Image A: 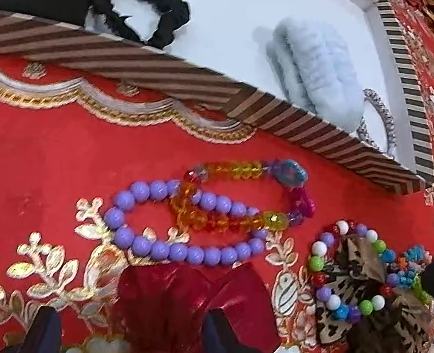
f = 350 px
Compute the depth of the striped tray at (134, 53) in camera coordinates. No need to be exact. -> 16 cm.
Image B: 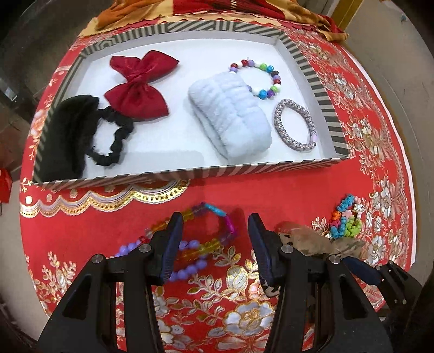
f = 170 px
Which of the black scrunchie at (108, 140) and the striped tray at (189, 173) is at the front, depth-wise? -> The striped tray.
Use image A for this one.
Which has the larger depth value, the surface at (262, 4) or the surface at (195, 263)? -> The surface at (262, 4).
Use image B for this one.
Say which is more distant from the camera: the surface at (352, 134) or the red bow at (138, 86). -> The surface at (352, 134).
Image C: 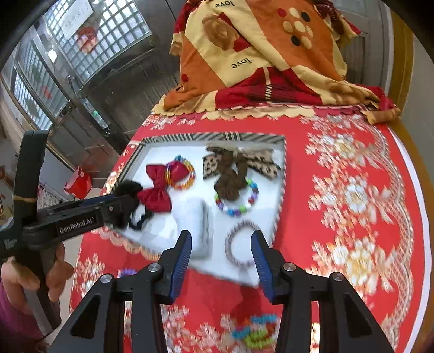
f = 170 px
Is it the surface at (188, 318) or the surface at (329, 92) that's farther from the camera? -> The surface at (329, 92).
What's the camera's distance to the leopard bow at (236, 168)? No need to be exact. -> 27 cm.
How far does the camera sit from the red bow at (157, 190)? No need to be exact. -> 29 cm.
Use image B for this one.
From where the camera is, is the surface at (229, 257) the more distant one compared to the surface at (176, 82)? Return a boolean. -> False
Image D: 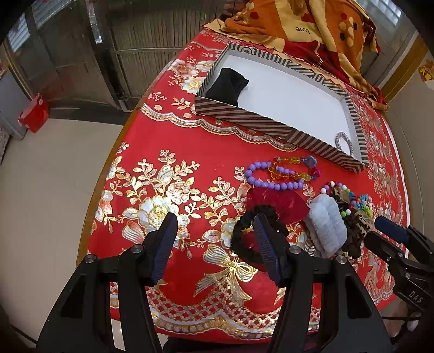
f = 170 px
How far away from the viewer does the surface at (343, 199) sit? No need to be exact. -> 20 cm.
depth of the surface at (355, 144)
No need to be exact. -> 26 cm.
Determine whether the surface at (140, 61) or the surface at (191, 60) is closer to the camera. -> The surface at (191, 60).
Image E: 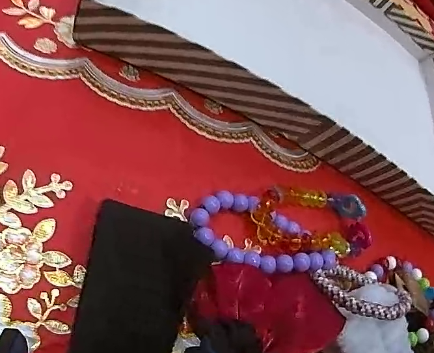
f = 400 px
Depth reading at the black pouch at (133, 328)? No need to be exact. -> 14 cm.
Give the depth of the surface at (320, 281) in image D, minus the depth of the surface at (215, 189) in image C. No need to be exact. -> -19 cm.
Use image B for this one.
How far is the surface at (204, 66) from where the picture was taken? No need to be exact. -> 18 cm.
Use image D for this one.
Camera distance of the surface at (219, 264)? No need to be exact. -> 18 cm.
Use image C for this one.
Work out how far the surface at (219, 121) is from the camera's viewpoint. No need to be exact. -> 38 cm.
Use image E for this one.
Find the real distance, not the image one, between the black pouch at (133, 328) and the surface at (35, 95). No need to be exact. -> 13 cm.
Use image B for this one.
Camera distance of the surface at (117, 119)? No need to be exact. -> 14 cm.
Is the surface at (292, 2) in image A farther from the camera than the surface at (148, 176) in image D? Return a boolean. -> True
